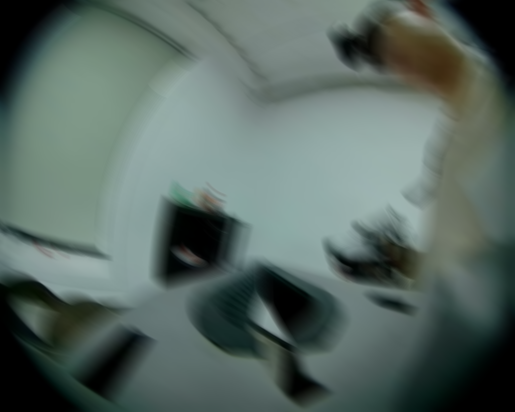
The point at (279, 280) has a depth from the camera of 8.4 cm.
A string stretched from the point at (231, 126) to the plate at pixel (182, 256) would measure 134.9 cm.
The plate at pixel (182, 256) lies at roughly 71.6 cm from the camera.
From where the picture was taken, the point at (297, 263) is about 83.1 cm away.
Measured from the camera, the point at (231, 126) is 120.3 cm away.
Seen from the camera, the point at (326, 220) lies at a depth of 81.2 cm.
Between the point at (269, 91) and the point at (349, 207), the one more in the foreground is the point at (349, 207).
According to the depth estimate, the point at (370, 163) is 72.5 cm from the camera.
